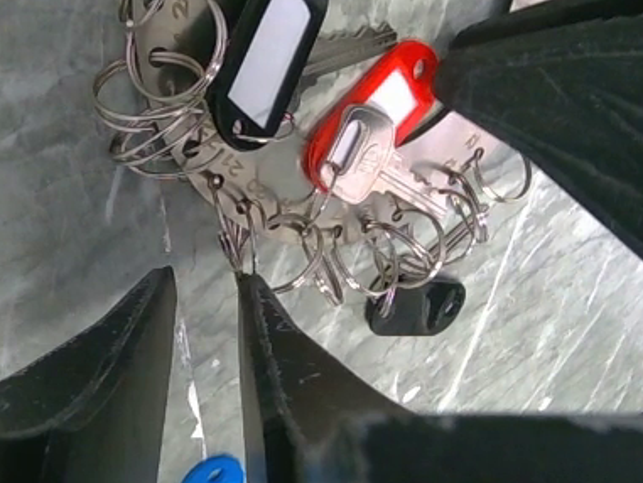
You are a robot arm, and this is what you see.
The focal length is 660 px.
Q1. Fill the blank with right or left so the sentence is correct for the camera view: 'The gripper is not to the ___ of the silver key at (362, 166).'
A1. right

Q2. If this photo were turned upside down, which would then appear higher in it: the black tag at (275, 32) or the silver key at (362, 166)?
A2. the silver key

